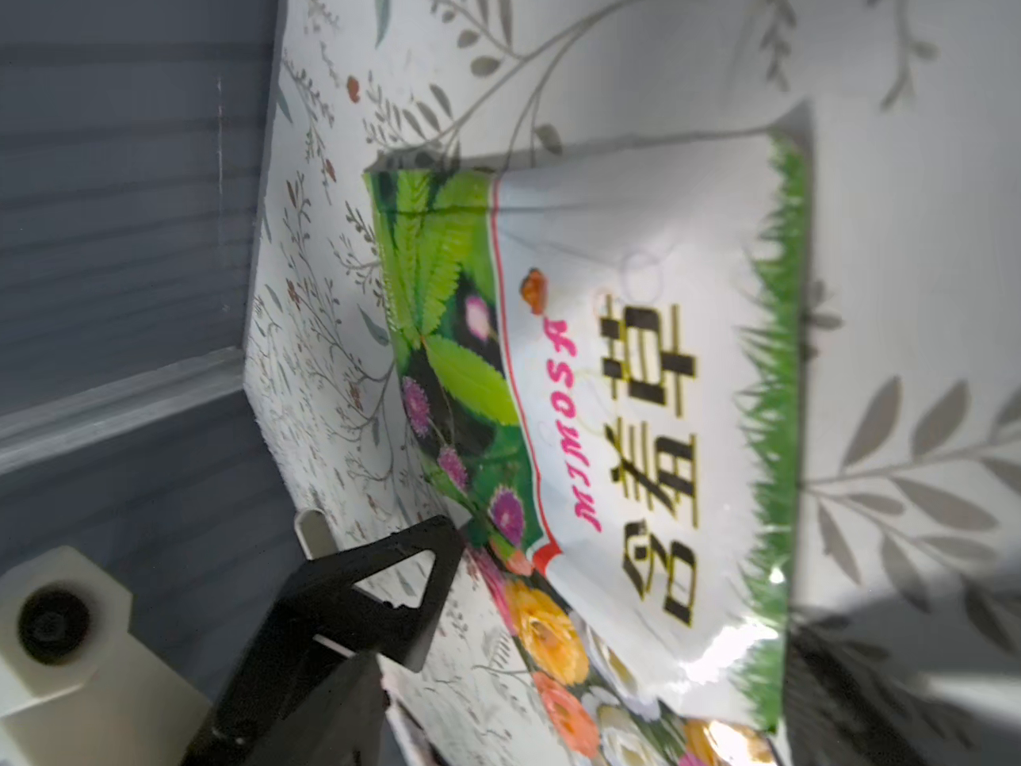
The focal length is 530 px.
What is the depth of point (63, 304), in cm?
40.0
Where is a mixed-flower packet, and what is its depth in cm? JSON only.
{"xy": [594, 285], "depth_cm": 9.8}
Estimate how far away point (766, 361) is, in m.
0.076
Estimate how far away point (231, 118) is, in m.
0.283
